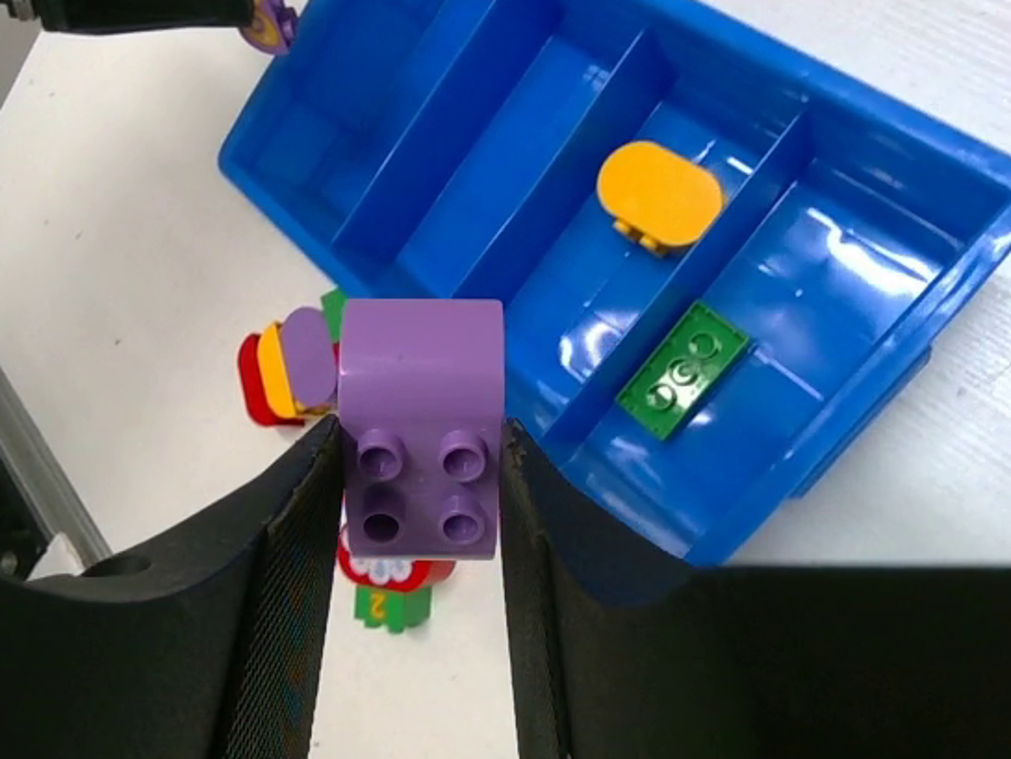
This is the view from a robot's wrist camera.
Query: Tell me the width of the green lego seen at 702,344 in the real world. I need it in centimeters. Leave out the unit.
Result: 3.0
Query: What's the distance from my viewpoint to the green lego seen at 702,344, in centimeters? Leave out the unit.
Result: 34.8
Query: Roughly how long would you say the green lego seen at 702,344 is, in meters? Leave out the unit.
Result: 0.063
